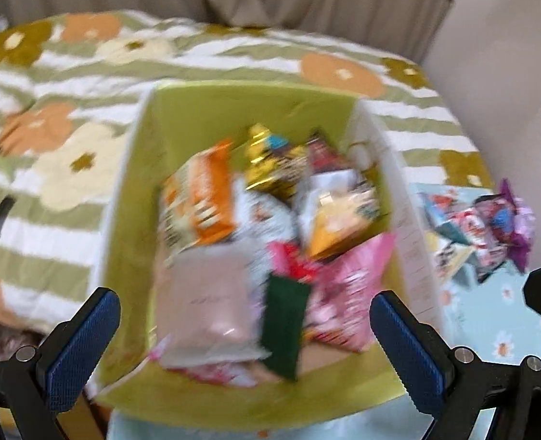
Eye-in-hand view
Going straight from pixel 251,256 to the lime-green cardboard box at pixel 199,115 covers 6.9 inches.
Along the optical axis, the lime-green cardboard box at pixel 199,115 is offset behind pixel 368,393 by 5.5 inches.
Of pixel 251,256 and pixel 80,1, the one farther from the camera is pixel 80,1.
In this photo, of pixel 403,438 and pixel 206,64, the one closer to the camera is pixel 403,438.
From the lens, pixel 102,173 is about 23.0 inches away.
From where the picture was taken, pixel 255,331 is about 9.0 inches away.
